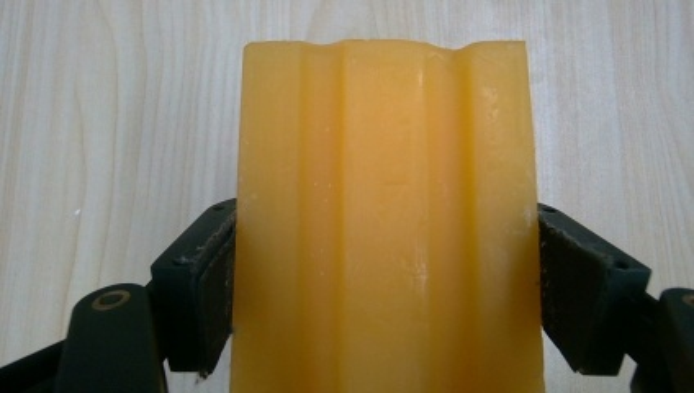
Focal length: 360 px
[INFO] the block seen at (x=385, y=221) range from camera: 2.9 inches
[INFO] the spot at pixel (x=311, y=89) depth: 3.1 inches
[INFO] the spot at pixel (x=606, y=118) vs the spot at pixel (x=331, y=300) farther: The spot at pixel (x=606, y=118)
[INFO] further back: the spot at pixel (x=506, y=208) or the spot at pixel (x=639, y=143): The spot at pixel (x=639, y=143)
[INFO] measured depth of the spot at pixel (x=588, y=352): 2.7 inches
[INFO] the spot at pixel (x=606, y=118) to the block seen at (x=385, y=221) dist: 6.2 inches
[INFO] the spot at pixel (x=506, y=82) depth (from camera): 3.1 inches
